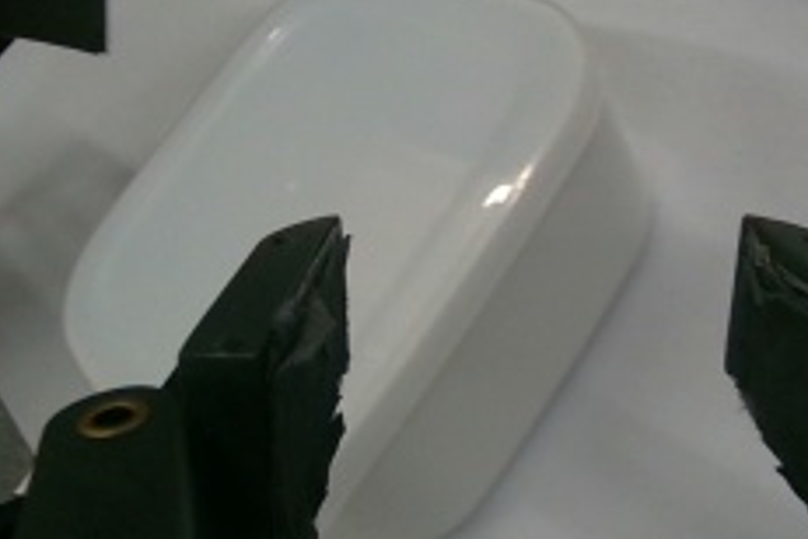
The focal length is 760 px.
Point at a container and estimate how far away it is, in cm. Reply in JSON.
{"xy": [372, 204], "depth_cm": 15.7}
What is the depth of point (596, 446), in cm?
17.9
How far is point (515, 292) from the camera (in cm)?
17.3
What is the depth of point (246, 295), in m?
0.079
